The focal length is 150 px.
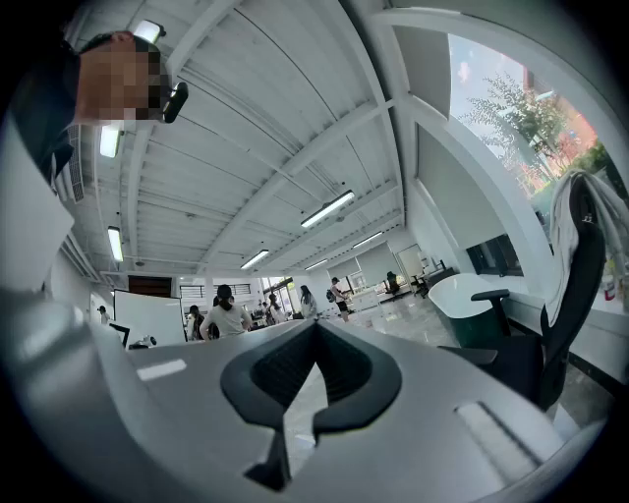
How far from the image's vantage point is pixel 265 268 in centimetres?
413.5

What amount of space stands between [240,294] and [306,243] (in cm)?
233.6

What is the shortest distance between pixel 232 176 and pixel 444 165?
105.34 inches

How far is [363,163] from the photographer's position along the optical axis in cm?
220.6

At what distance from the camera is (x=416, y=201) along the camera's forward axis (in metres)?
2.671

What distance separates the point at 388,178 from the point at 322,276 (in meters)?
3.291

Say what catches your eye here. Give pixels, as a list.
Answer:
- bright window (511, 108)

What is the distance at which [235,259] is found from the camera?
3.737 m

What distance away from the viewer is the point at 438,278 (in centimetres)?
210.1

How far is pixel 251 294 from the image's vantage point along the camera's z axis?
386.1 centimetres

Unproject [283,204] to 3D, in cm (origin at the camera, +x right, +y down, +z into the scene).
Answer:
(-64.9, -81.7, 259.6)

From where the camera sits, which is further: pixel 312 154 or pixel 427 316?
pixel 427 316

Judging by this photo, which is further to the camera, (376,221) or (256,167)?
(376,221)

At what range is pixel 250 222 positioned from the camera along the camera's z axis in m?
2.659

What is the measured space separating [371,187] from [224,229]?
310.0 centimetres

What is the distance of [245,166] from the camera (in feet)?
5.392

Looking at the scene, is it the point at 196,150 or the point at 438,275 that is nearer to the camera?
the point at 196,150

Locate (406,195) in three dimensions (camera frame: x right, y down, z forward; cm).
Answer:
(204.9, -126.0, 307.9)
